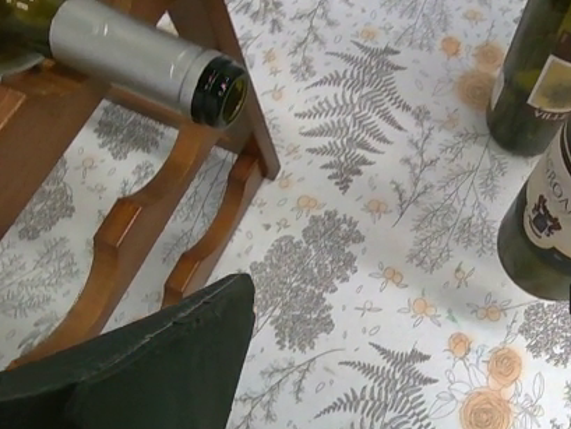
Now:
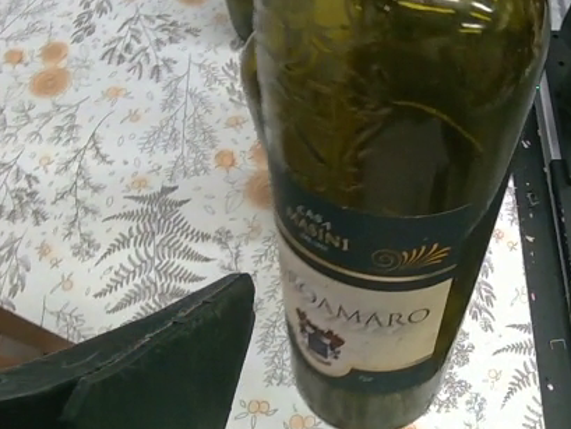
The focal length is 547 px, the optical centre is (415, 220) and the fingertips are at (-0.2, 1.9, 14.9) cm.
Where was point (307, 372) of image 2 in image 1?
[519, 236]
